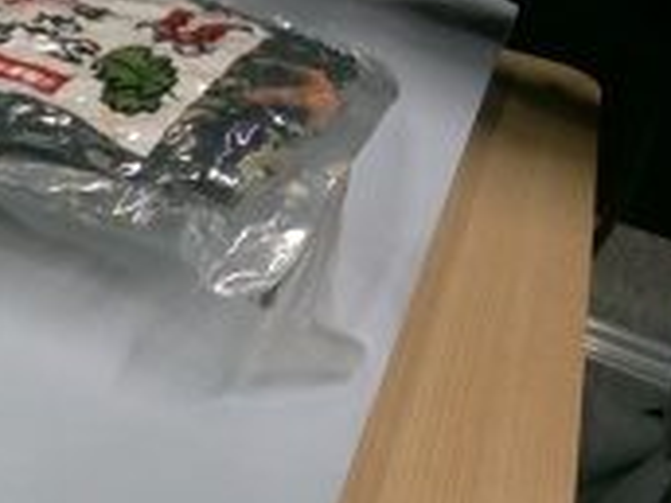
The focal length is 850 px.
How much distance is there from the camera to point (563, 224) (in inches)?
14.22

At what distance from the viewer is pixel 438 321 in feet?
0.956

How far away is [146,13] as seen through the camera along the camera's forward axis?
30.4cm

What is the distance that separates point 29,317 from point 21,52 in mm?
97

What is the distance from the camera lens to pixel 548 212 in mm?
366

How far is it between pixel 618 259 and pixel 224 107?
124.5 cm

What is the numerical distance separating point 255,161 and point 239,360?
60 mm

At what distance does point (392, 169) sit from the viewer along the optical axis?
0.322 m

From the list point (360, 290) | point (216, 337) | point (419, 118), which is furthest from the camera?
point (419, 118)

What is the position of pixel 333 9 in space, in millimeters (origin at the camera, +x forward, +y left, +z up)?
(440, 3, 123)

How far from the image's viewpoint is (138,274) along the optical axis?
240 millimetres

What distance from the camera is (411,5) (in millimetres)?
465

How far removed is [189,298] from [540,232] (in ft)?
0.551

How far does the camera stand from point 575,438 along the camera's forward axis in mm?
262

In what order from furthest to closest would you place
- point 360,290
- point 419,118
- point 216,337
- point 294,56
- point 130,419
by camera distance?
1. point 419,118
2. point 294,56
3. point 360,290
4. point 216,337
5. point 130,419

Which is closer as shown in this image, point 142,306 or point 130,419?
point 130,419

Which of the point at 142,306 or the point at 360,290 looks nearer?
the point at 142,306

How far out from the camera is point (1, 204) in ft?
0.757

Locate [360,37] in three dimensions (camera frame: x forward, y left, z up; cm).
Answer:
(41.8, -1.0, 10.3)

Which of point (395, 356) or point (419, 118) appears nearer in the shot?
point (395, 356)

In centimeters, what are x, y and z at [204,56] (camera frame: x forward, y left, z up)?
(28.7, 4.5, 6.7)

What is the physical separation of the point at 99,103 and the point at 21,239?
4.8 centimetres

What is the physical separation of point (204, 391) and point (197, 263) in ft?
0.115
